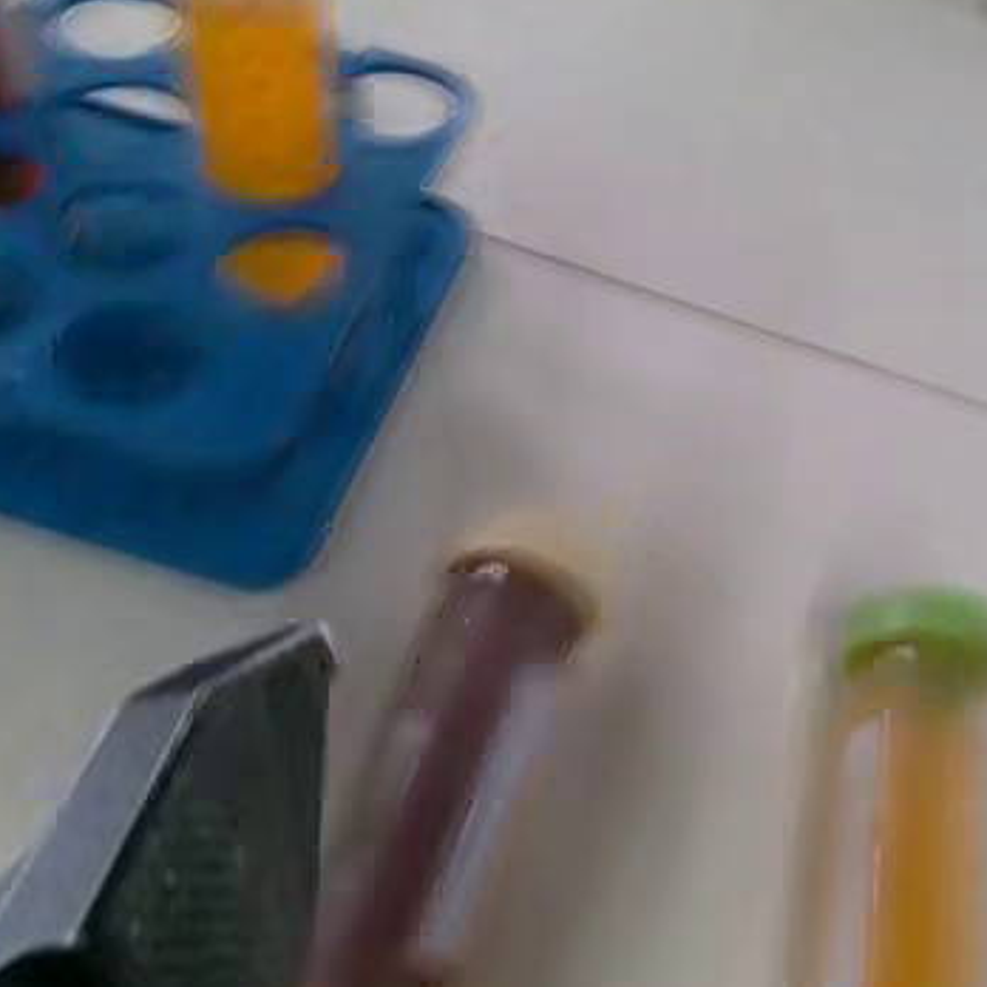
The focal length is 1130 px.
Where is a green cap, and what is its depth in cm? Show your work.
Position in the image: (962, 636)
Edges: (925, 670), (934, 589)
Size in pixels = sqrt((934 - 925)^2 + (670 - 589)^2) = 81 px
Physical size: about 1.8 cm
Distance from the camera = focal length * physical size / size in pixels = 1130 * 1.8 / 81 = 25.1 cm
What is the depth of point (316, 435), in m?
0.245
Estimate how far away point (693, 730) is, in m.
0.228
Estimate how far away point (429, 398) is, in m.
0.265
